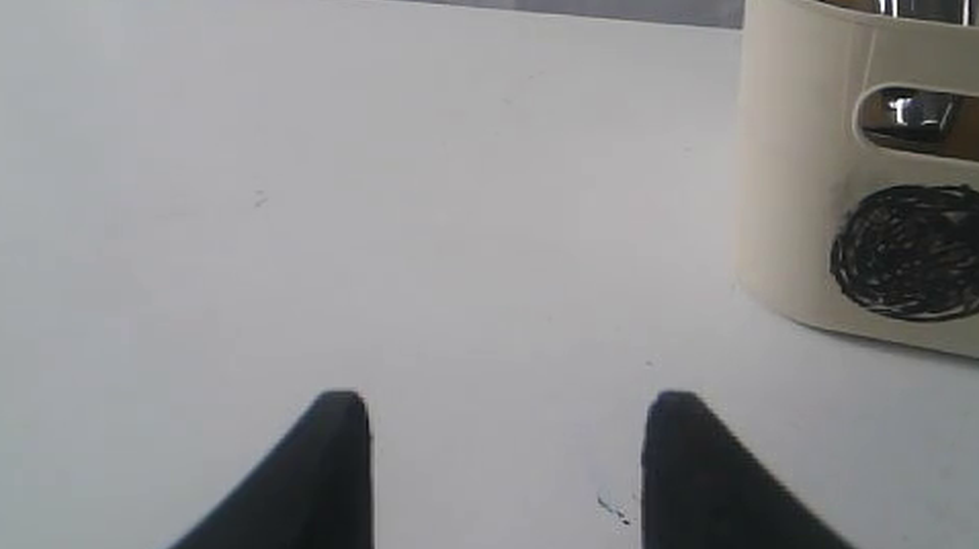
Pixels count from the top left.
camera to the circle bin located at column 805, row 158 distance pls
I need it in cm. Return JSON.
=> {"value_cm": 41.9}
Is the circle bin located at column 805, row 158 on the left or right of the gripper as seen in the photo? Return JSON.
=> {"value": "right"}
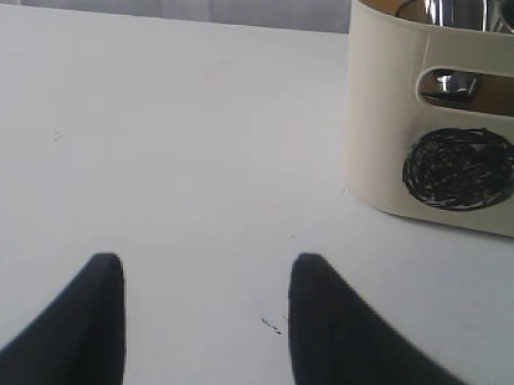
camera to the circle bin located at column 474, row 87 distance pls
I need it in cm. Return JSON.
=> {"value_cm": 47.9}
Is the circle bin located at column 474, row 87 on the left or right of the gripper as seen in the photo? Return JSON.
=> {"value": "right"}
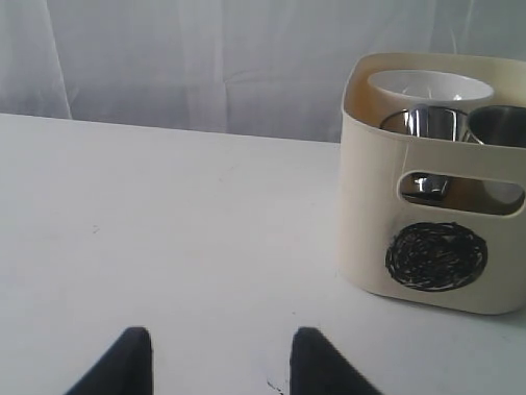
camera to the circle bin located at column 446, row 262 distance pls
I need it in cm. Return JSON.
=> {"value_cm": 41.0}
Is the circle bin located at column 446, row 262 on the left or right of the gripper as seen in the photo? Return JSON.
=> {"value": "right"}
